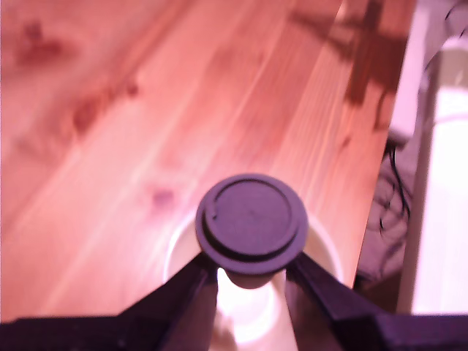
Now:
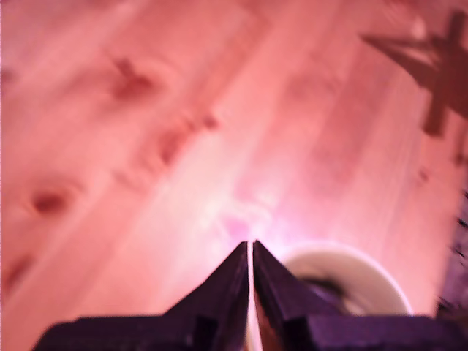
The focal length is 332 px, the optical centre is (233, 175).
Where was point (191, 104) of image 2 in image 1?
[110, 71]
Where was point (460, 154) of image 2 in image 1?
[376, 123]
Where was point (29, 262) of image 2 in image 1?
out of view
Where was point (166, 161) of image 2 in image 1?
[80, 128]
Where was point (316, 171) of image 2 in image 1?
[244, 138]
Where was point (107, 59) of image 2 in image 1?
[14, 21]
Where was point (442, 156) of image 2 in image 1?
[362, 123]
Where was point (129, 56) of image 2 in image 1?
[41, 19]
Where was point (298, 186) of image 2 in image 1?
[226, 153]
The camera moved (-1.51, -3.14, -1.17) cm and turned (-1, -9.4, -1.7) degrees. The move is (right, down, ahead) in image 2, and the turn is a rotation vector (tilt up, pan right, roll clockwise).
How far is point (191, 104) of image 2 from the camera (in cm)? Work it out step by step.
Same point in image 1: (110, 71)
Lens distortion: small
Corrected for the turn = (110, 71) rotated by (1, 9.4, 1.7) degrees = (171, 67)
Parallax in y = 67 - 104 = -37 px
Pixels from centre = 67 - 175 = -108 px
Depth = (focal length * move down - pixels from centre * move ahead) / parallax = (332 * (-3.14) - (-108) * (-1.17)) / (-37) = (-1042.48 - 126.36) / (-37) = -1168.84 / (-37) = 31.6 cm
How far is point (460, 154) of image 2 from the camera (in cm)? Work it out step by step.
Same point in image 1: (376, 123)
Lens distortion: small
Corrected for the turn = (376, 123) rotated by (1, 9.4, 1.7) degrees = (449, 117)
Parallax in y = 117 - 154 = -37 px
Pixels from centre = 117 - 175 = -58 px
Depth = (focal length * move down - pixels from centre * move ahead) / parallax = (332 * (-3.14) - (-58) * (-1.17)) / (-37) = (-1042.48 - 67.86) / (-37) = -1110.34 / (-37) = 30.0 cm
